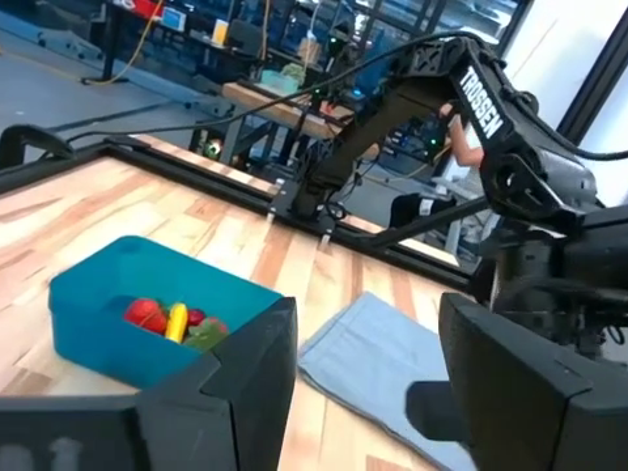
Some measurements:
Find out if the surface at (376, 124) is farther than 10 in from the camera Yep
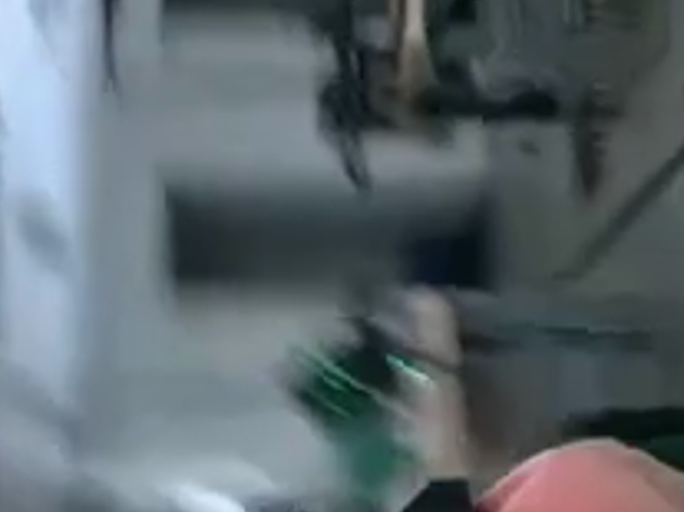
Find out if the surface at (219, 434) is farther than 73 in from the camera Yep
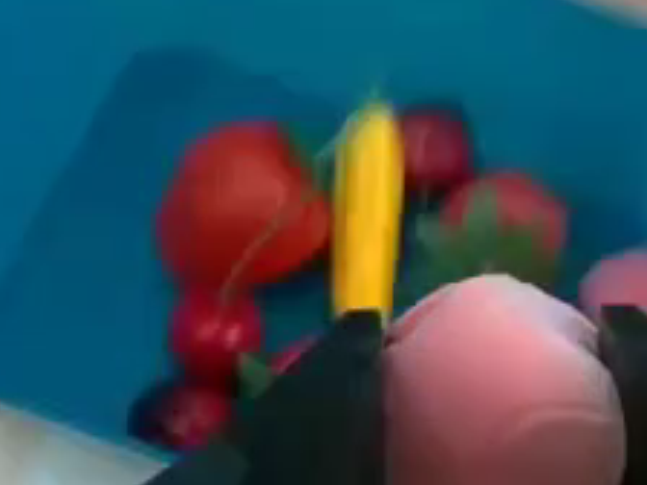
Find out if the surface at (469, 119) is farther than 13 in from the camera Nope
